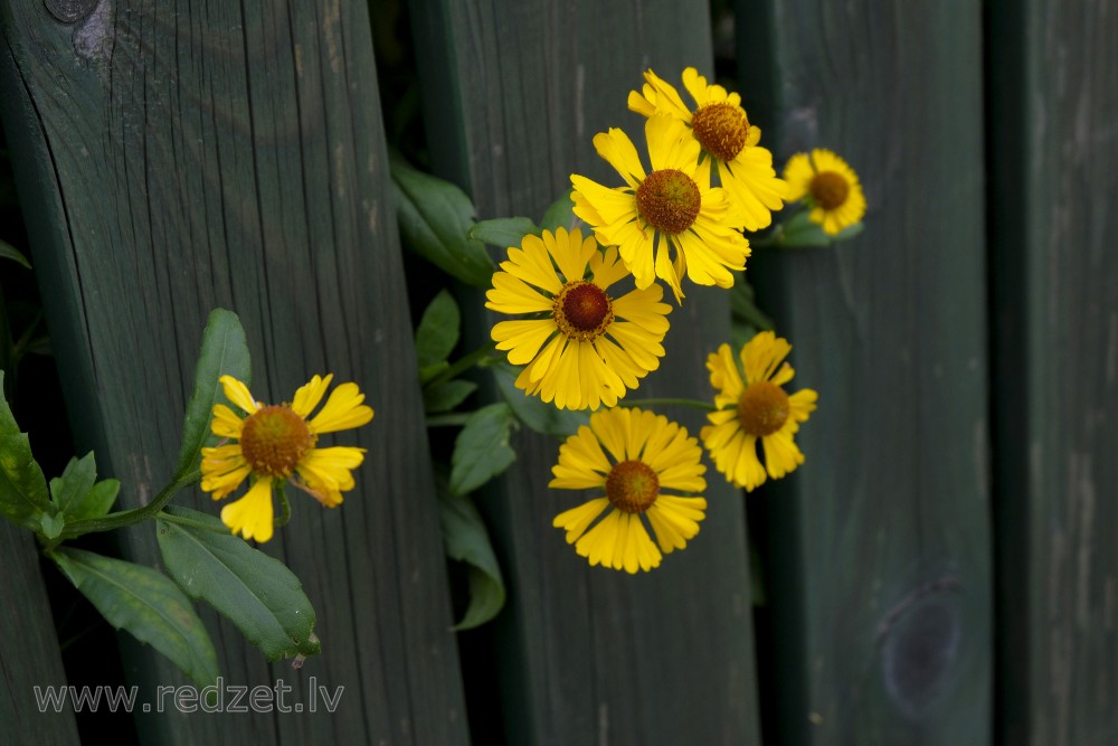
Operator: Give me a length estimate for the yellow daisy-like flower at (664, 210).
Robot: 0.046 m
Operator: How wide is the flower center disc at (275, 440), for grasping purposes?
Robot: 0.015 m
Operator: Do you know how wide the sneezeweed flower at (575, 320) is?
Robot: 0.043 m
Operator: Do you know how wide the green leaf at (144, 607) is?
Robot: 0.015 m
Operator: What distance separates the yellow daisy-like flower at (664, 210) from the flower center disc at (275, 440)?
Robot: 0.103 m
